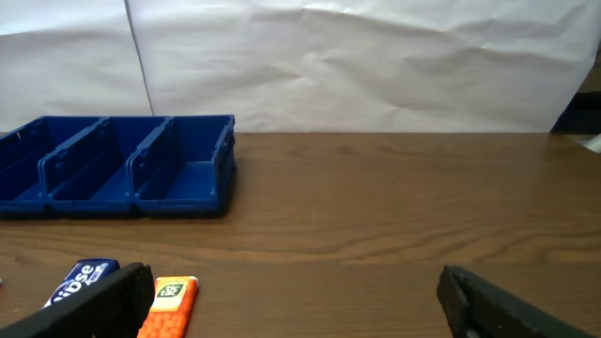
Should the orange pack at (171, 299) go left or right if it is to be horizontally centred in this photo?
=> Right.
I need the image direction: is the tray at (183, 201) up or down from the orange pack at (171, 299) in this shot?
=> Up.
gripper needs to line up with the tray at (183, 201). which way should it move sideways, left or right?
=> Left.
